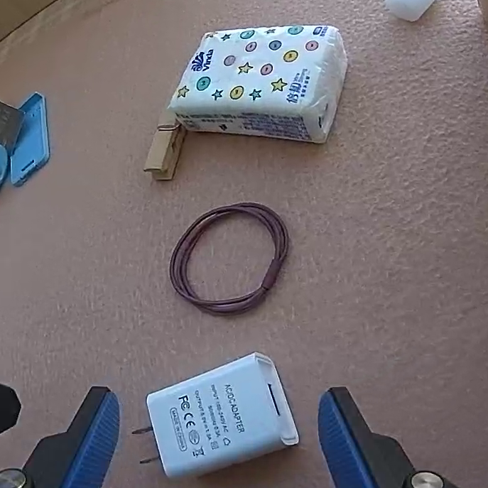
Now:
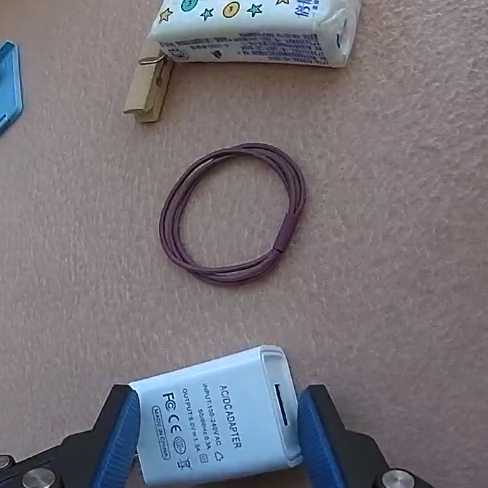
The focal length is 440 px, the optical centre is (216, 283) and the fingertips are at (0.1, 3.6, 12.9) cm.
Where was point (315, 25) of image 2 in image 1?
[301, 110]
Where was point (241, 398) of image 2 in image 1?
[242, 394]
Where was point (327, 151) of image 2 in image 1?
[307, 210]
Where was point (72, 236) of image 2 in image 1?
[93, 272]
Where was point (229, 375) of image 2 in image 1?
[232, 376]
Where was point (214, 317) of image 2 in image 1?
[212, 340]
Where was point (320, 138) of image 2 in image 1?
[302, 200]
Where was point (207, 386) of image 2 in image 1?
[214, 386]
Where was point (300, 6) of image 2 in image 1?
[291, 94]
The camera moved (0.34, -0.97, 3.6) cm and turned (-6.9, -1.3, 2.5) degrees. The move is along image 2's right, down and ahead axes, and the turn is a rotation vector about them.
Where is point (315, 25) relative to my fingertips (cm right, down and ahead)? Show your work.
Match in image 1: (301, 110)
Lens distortion: too large to triangulate
Depth by eye ≈ 11.5 cm
Right of the camera ≈ 3.0 cm
Down from the camera ≈ -7.9 cm
Offset = (right, down, depth) - fingertips = (3.0, -7.9, 11.5) - (0.1, 3.6, 12.9) = (2.9, -11.5, -1.4) cm
Is that point where the fingertips would close? no
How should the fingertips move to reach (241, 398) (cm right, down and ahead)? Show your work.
Match in image 1: (242, 394)
Lens distortion: small
With the camera's turn undone = (242, 394) rotated by (6.9, 1.3, -2.5) degrees = (255, 338)
Shift in y = 338 - 398 = -60 px
Pixels from centre = 338 - 283 = 55 px
Depth = (focal length * move down - pixels from centre * move ahead) / shift = (440 * (-0.97) - 55 * 3.6) / (-60) = (-426.8 - 198) / (-60) = -624.8 / (-60) = 10.4 cm
Right of the camera = (x - centre x) * depth / focal length = (241 - 216) * 10.4 / 440 = 0.6 cm
Down from the camera = (y - centre y) * depth / focal length = (398 - 283) * 10.4 / 440 = 2.7 cm
Offset = (right, down, depth) - fingertips = (0.6, 2.7, 10.4) - (0.1, 3.6, 12.9) = (0.5, -0.9, -2.5) cm
Is that point where the fingertips would close? maybe
